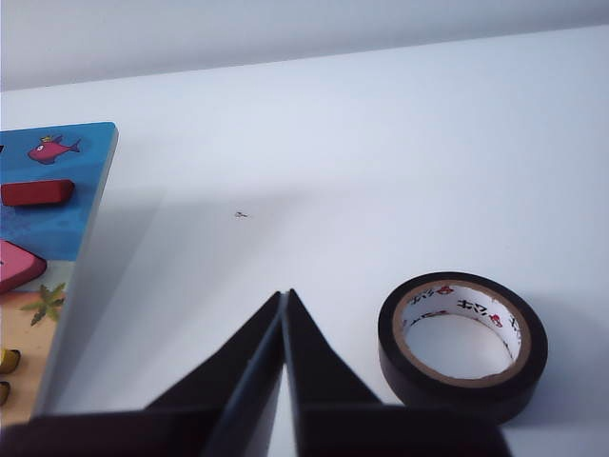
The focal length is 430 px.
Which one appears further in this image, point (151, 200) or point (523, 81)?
point (523, 81)

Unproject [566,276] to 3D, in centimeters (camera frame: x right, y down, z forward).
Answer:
(12.3, 2.3, 20.9)

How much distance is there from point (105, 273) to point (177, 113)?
0.716ft

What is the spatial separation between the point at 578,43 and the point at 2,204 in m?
0.51

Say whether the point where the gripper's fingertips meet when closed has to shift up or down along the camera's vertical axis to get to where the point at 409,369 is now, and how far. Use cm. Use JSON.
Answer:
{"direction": "down", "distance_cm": 2.8}

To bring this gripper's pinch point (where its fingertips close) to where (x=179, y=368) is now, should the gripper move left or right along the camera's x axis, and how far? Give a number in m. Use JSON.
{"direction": "left", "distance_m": 0.050}

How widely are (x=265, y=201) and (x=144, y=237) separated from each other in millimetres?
78

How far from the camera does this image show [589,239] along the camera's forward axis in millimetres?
226

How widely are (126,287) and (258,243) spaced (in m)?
0.07

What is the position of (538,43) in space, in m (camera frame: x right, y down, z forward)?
(0.236, -0.192, 0.451)

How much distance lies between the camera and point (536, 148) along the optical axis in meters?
0.30

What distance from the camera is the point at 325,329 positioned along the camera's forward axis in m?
0.20

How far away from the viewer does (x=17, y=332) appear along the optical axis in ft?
0.61

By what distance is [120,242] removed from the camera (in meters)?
0.27

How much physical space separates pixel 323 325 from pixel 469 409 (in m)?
0.07

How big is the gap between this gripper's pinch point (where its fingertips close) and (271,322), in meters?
0.02

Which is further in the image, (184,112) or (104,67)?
(104,67)

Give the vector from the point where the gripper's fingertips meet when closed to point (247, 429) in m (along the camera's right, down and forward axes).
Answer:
(-0.005, 0.019, -0.043)

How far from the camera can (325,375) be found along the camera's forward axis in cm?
9.0

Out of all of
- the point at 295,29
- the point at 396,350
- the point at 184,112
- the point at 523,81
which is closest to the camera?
the point at 396,350

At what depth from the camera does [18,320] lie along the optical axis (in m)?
0.19

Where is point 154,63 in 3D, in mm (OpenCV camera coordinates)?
(-191, -201, 531)

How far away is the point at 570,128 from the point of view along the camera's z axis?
1.033 feet

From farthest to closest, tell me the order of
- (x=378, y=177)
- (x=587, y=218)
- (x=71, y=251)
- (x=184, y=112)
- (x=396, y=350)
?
(x=184, y=112), (x=378, y=177), (x=587, y=218), (x=71, y=251), (x=396, y=350)

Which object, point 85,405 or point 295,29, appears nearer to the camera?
point 85,405

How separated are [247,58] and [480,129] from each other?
319mm

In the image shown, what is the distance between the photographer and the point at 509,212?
0.818ft
